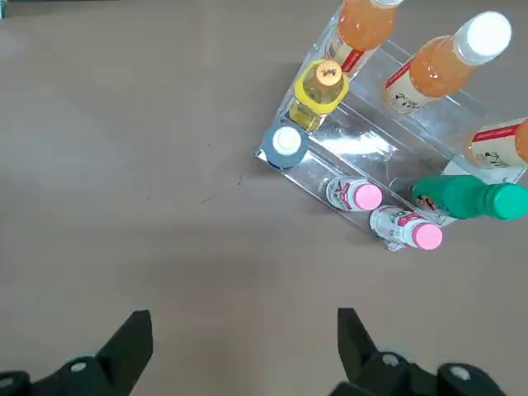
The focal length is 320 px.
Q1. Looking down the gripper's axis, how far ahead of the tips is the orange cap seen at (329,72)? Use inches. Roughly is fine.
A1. It's 9 in.

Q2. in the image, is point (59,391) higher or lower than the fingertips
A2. Point (59,391) is lower in the image.

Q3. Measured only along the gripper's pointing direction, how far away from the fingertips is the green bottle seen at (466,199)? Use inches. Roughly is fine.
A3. 11 in in the pointing direction.

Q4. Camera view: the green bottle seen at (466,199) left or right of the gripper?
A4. Easy: right.

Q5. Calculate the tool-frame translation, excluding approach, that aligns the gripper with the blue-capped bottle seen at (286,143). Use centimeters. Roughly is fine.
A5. The alignment correction needed for the blue-capped bottle seen at (286,143) in the gripper frame is 4 cm right and 10 cm up.

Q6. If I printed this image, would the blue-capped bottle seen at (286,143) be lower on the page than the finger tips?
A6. No.

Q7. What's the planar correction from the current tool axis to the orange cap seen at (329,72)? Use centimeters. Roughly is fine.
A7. To center the orange cap seen at (329,72) on the tool axis, the gripper moves 8 cm right and 17 cm up.

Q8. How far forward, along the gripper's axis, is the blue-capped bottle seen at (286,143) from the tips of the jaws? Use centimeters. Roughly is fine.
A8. Close to 30 cm.

